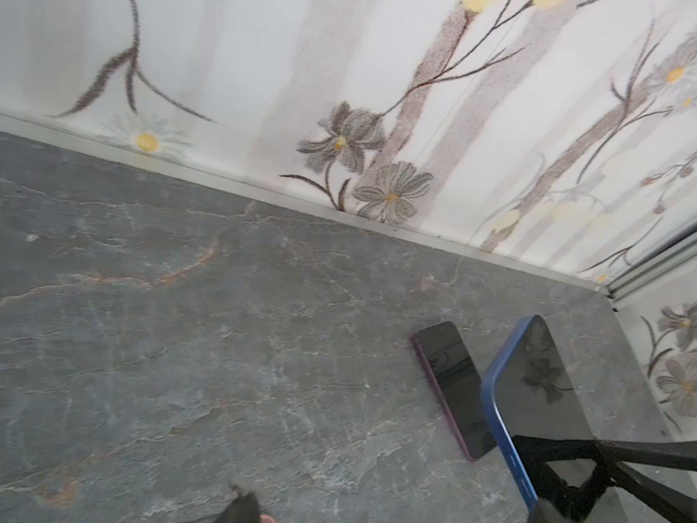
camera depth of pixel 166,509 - 29.4 centimetres
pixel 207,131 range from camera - 46.0 centimetres
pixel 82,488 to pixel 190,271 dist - 17.3 centimetres
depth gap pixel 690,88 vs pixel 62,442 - 19.3 centimetres
